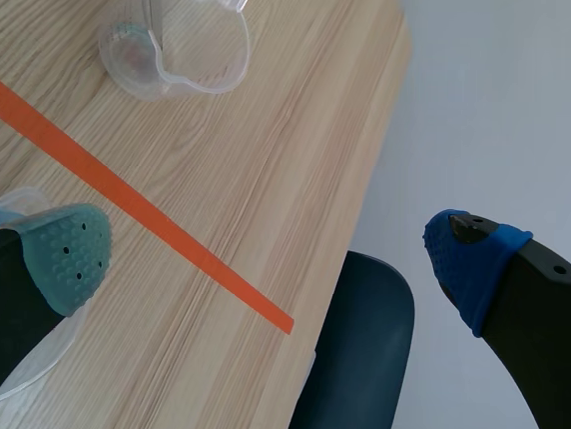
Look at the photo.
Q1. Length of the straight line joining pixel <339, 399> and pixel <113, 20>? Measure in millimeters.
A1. Best guess: 521 millimeters.

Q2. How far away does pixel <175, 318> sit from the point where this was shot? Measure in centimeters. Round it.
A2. I'd say 36 centimeters.

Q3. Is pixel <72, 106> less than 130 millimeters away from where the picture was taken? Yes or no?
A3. no

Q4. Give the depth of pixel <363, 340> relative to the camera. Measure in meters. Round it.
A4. 0.59 meters, roughly.

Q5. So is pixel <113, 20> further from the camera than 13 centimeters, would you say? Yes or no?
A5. yes

